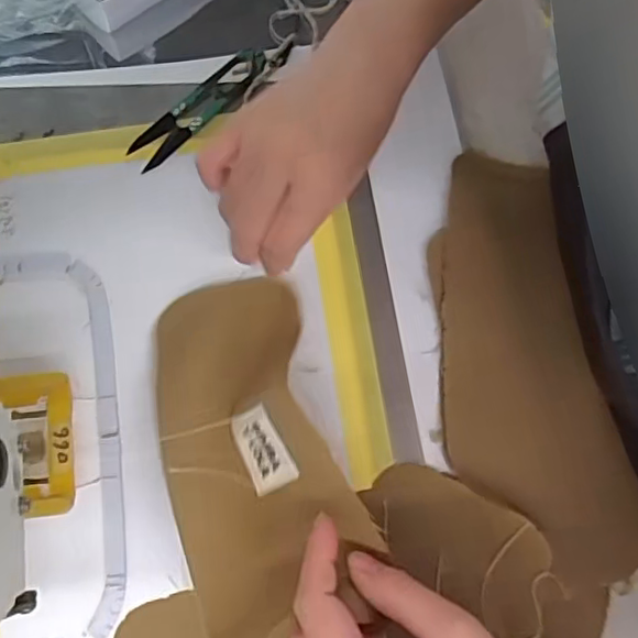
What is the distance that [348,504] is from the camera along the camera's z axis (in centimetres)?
32.3

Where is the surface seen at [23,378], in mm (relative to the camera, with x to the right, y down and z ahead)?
(-153, 31, 328)

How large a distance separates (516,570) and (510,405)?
0.081 metres

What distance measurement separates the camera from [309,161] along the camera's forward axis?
0.305 m

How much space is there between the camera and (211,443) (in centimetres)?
33.2

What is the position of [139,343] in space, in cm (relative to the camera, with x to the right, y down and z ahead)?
(-10.4, 1.4, 36.9)

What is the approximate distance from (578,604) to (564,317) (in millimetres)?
147

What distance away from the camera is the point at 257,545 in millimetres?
325

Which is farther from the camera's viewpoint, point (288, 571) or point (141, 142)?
point (141, 142)

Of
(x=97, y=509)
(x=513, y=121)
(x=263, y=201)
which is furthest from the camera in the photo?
(x=513, y=121)

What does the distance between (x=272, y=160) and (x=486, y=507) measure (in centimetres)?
20.7

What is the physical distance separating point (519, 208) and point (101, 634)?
0.331m

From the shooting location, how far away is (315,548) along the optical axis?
0.300m

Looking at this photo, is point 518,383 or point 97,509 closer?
point 97,509

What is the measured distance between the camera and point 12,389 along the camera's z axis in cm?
32.8

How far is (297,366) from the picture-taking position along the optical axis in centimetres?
32.9

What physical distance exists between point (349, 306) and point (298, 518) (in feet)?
0.382

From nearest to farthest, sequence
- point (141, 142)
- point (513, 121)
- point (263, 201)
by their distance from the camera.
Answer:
point (263, 201) → point (141, 142) → point (513, 121)

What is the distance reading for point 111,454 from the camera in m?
0.352

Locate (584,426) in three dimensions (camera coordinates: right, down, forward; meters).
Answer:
(0.141, 0.055, 0.385)

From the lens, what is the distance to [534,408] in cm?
38.1

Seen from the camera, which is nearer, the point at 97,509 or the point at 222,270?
the point at 97,509

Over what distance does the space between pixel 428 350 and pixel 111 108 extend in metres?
0.242
